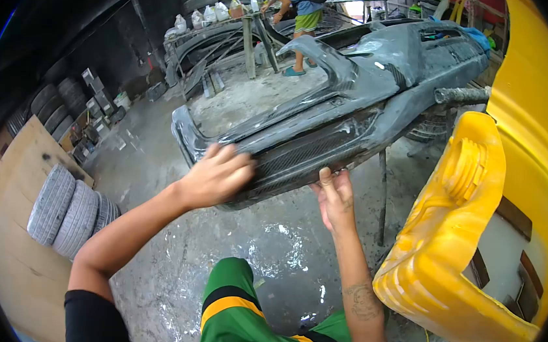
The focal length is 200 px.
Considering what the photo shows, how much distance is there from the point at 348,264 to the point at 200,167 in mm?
314

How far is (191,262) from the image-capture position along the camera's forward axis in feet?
3.130

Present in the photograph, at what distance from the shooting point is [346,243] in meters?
0.327

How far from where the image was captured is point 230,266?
59.9 cm

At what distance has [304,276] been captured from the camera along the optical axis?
0.792 metres

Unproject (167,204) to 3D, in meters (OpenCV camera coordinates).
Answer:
(-0.176, 0.055, 0.293)

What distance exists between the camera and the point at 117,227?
0.225 metres

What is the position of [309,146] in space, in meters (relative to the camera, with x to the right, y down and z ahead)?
(0.062, -0.043, 0.340)

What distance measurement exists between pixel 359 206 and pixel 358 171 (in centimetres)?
23.3

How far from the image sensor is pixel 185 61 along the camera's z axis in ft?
10.117

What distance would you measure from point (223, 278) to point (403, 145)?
4.384ft

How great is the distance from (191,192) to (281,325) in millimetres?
742

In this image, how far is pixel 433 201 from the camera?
0.175 m

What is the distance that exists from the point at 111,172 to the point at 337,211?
2.603m

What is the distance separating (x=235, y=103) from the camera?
1.941 metres

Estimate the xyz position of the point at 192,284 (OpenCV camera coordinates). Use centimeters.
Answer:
(-42.6, 59.0, 85.9)

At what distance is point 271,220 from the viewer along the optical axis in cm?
102.6
